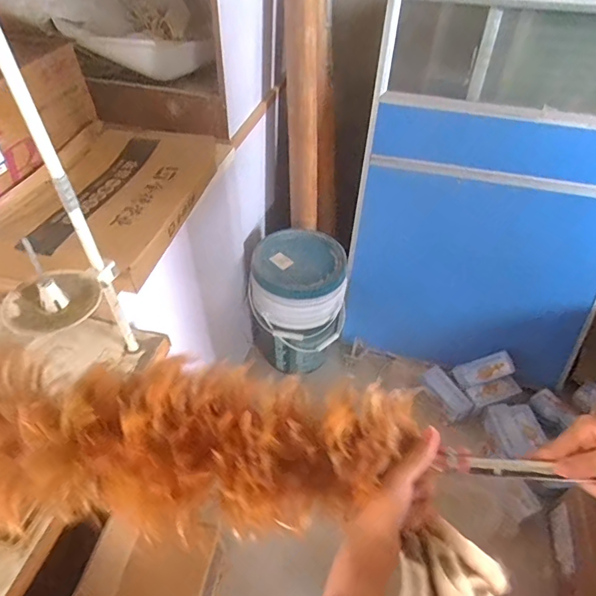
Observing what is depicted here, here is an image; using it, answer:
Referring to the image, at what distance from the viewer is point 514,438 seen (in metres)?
1.475

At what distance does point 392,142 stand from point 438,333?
91.7 centimetres

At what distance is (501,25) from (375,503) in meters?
1.342

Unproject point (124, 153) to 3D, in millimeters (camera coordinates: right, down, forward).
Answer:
(-391, -326, 1025)

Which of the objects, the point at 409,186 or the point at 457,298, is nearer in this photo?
the point at 409,186

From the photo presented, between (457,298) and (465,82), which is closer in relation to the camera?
(465,82)

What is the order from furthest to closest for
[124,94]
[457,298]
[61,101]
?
[457,298] > [124,94] > [61,101]

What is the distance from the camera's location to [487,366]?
1549 mm

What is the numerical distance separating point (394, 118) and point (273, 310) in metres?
0.698

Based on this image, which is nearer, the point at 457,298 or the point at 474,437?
the point at 474,437

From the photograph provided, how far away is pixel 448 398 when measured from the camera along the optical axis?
155.7cm

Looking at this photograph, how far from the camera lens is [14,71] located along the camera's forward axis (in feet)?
1.534

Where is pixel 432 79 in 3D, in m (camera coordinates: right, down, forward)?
(0.422, -0.685, 1.423)

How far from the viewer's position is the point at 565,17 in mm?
1174

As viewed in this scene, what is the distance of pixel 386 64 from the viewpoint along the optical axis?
1.295 meters

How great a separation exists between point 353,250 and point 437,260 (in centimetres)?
33.8

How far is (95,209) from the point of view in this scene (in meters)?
0.912

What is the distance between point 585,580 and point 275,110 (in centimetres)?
158.9

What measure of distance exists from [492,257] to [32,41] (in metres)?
1.519

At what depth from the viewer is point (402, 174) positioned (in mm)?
1500

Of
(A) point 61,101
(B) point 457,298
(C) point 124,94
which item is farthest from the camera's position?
(B) point 457,298

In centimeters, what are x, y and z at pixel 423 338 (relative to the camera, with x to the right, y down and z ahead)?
(56.6, 18.2, 205.1)

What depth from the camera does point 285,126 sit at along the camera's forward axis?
1.479 m
